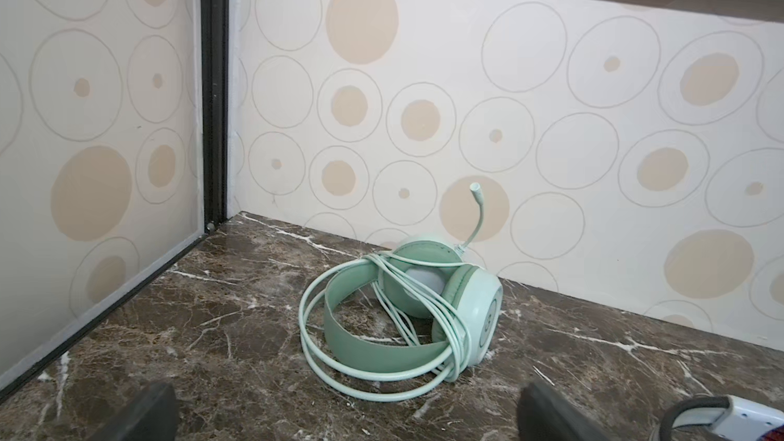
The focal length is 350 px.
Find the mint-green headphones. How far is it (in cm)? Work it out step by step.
Location: (470, 291)
Edges: (314, 371), (484, 269)
Apparent size = √((484 - 314)² + (371 - 269)²) = 198 px
Actual size ≈ 20.4 cm
Depth = focal length × actual size / apparent size = 350 × 20.4 / 198 = 36.1 cm
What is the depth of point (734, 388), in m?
0.427
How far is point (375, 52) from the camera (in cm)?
51.3
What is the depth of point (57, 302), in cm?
38.4
